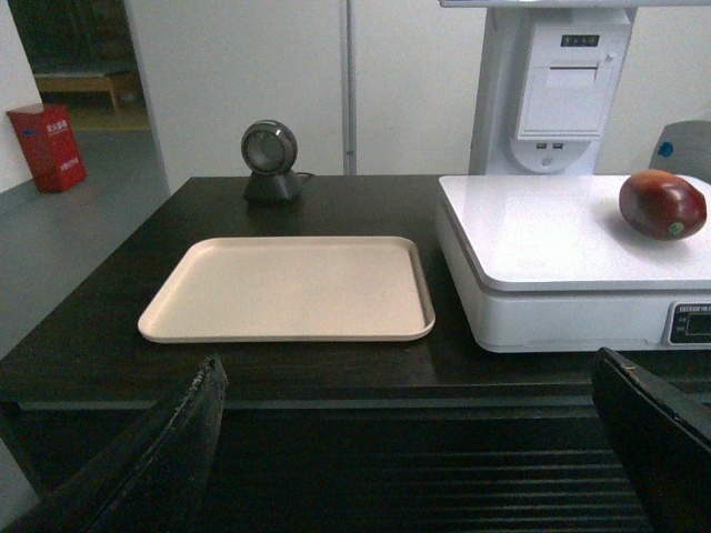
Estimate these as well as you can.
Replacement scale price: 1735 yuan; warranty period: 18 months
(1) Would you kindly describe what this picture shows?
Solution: A dark counter holds a beige tray, a small round device on a stand and a white weighing scale with a reddish fruit on it, with dark gripper fingers in the foreground.
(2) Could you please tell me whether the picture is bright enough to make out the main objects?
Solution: Yes, the lighting is bright enough to make out the main objects clearly.
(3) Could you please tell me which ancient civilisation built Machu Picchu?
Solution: The Inca
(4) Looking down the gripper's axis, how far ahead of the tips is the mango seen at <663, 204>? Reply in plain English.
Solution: The mango seen at <663, 204>: 29.9 cm.
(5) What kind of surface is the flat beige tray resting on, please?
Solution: A dark tabletop or counter
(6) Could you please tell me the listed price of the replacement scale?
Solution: The replacement scale is listed at 1735 yuan.
